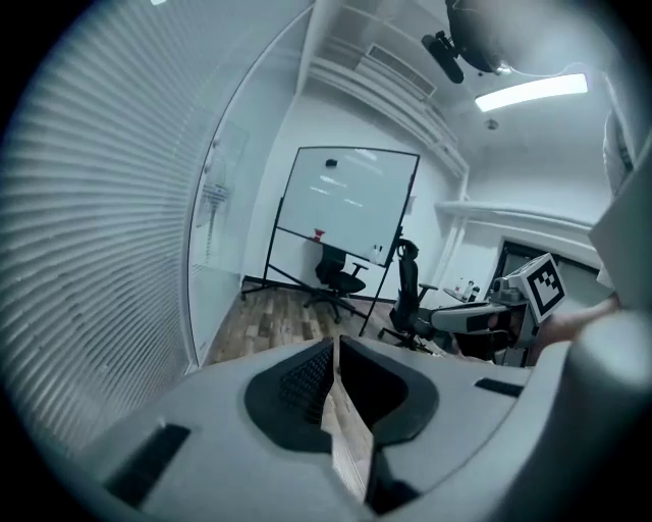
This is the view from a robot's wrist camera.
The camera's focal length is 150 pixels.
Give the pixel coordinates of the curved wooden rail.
I don't see the curved wooden rail anywhere in the frame.
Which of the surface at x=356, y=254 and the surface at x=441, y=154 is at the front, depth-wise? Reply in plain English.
The nearer to the camera, of the surface at x=356, y=254 and the surface at x=441, y=154, is the surface at x=356, y=254.
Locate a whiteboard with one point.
x=346, y=205
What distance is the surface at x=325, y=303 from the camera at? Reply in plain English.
The range from the camera to the surface at x=325, y=303 is 205 centimetres.
